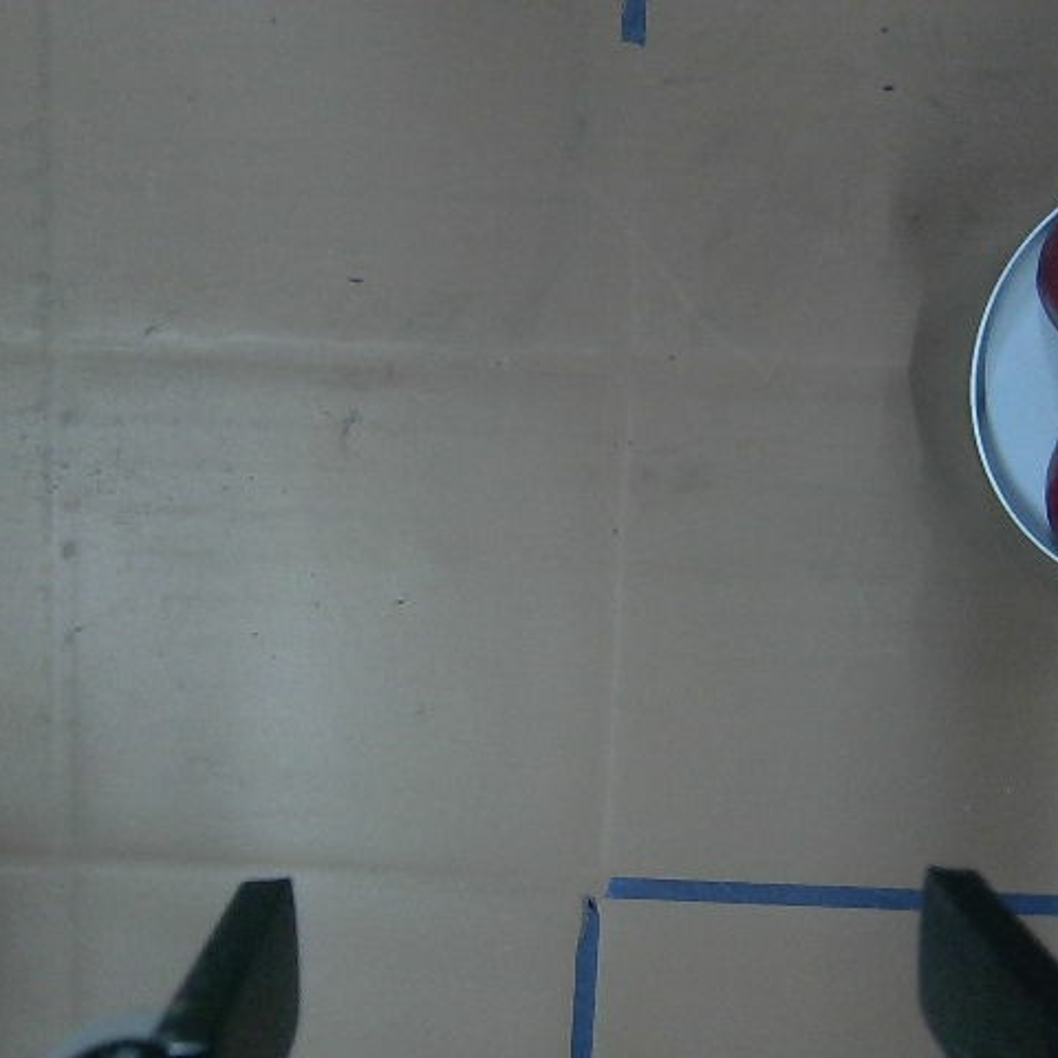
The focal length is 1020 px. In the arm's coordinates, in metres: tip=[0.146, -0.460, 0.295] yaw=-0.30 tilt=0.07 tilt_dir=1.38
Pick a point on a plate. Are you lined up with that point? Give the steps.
Plate: pixel (1034, 380)
Going straight down, the gripper lands at: (565, 636)
Gap right in the picture: about 0.201 m
Gap up in the picture: about 0.107 m
Picture right, in the arm's axes = (cos(yaw), sin(yaw)) = (cos(-0.30), sin(-0.30)) = (0.955, -0.296)
Picture up, in the arm's axes = (-sin(yaw), cos(yaw)) = (0.296, 0.955)
Move = gap right * picture right + gap up * picture up = 0.201 * (0.955, -0.296) + 0.107 * (0.296, 0.955) = (0.224, 0.043) m
New position = tip + move = (0.146, -0.460) + (0.224, 0.043) = (0.370, -0.417) m
Distance to move = sqrt(0.224^2 + 0.043^2) = 0.228 m
Lined up (within 0.02 m)? 0.228 >= 0.02, so no
